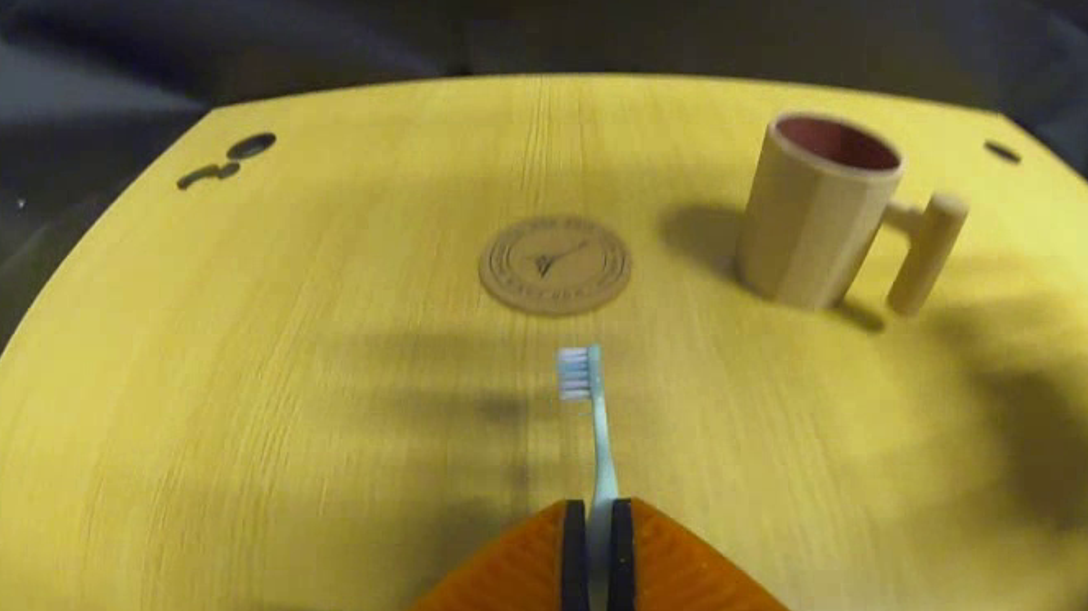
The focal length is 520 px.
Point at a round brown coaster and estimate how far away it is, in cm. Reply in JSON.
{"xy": [557, 262], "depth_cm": 31.5}
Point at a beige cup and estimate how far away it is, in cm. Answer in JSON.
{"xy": [820, 208], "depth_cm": 23.2}
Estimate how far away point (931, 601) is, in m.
0.150
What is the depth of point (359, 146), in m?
0.419
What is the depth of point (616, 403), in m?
0.241
